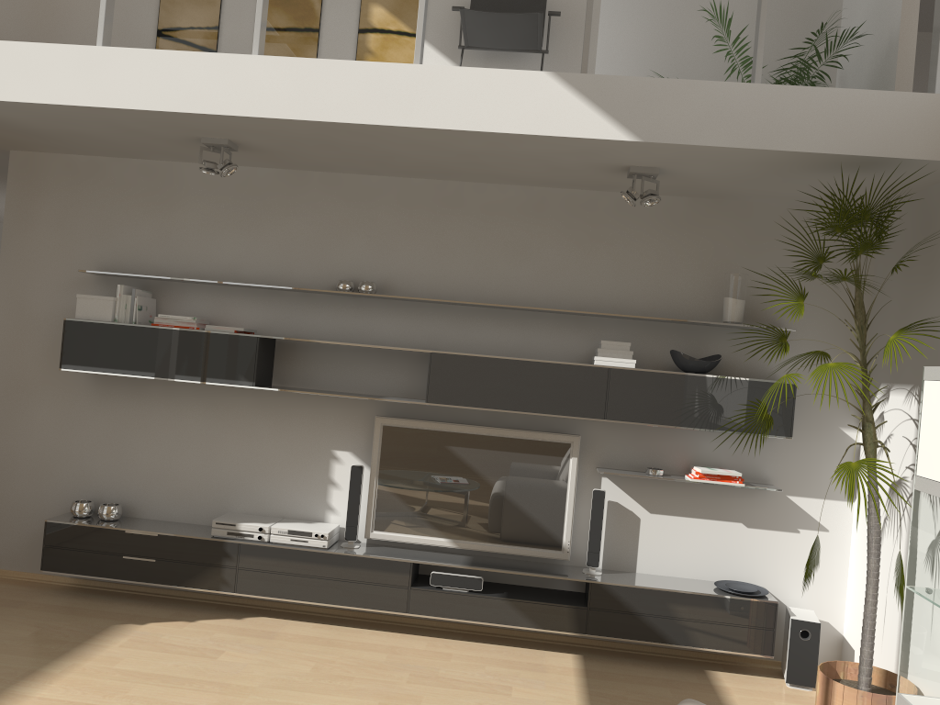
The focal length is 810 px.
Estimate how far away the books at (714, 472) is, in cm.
465.8
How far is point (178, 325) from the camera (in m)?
4.901
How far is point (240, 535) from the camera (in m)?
4.841
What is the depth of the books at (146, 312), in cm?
496.2
